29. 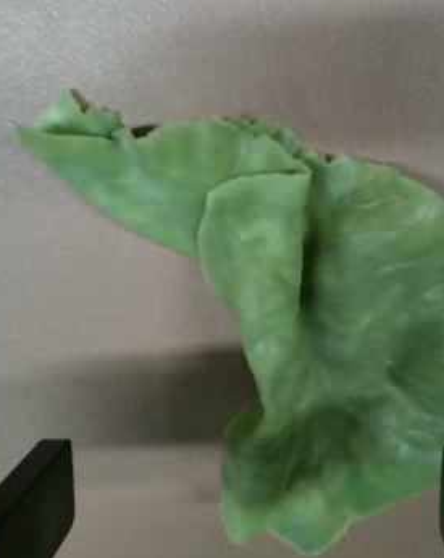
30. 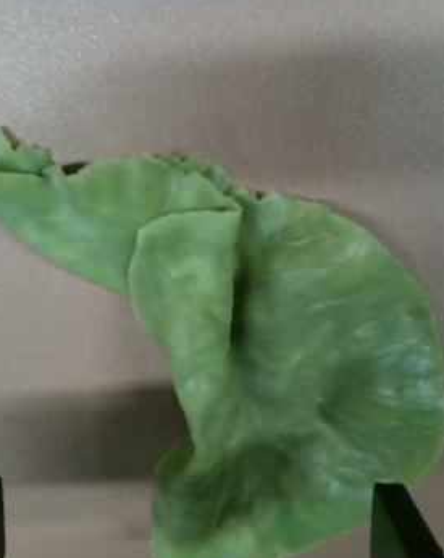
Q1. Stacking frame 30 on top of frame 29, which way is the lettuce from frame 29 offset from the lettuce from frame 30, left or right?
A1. right

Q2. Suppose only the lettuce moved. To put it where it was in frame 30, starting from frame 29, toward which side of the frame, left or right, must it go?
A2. left

